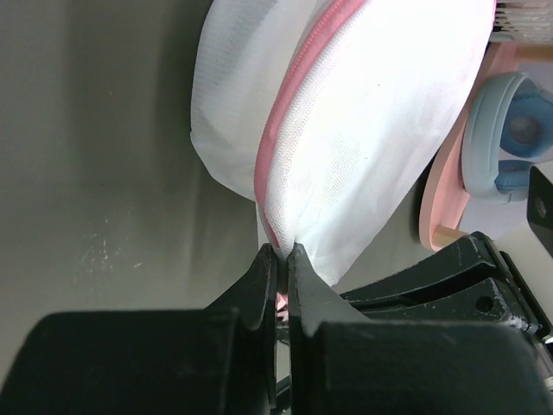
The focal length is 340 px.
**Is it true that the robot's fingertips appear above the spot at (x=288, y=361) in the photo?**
Yes.

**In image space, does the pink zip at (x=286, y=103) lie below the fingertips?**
No.

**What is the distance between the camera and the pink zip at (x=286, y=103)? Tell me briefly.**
The camera depth at the pink zip at (x=286, y=103) is 0.109m.

